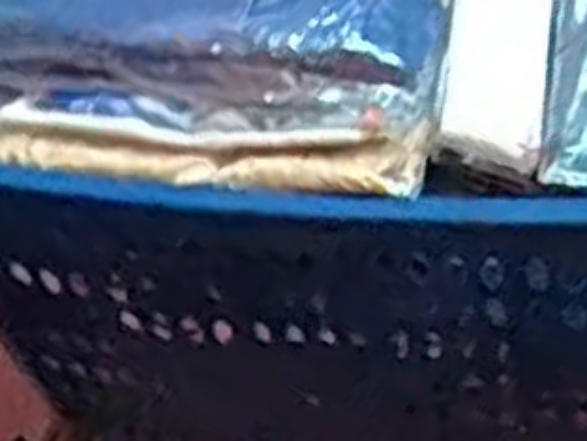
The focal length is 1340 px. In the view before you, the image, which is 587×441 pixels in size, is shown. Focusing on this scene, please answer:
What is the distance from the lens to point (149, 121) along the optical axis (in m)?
0.608

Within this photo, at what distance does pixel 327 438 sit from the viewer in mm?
721

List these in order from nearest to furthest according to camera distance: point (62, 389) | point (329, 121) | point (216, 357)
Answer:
point (329, 121) < point (216, 357) < point (62, 389)

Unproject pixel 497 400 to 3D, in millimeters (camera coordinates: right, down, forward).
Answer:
(102, 90, 665)

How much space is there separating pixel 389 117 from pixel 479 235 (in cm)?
6.6

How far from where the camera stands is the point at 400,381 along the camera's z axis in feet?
2.185

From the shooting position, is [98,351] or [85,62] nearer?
[85,62]

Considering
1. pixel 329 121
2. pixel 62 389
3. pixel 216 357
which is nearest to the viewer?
pixel 329 121

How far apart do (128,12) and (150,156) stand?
2.76 inches

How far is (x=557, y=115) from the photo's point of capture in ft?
1.950

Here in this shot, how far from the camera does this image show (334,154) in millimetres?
572

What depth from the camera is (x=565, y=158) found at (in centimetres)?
58.8

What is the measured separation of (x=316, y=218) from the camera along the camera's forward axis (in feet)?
1.863

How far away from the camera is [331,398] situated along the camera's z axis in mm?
689

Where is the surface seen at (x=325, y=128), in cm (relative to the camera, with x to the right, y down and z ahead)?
(1.4, -4.0, 58.1)

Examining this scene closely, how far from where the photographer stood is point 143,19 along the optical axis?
0.616m

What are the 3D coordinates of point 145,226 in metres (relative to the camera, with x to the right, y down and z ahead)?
(-0.066, 0.003, 0.611)

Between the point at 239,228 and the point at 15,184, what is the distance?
0.101 m

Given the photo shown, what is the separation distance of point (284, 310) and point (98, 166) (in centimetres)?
11.1

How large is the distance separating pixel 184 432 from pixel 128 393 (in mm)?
44

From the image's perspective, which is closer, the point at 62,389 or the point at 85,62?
the point at 85,62

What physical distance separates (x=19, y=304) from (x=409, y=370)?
199mm
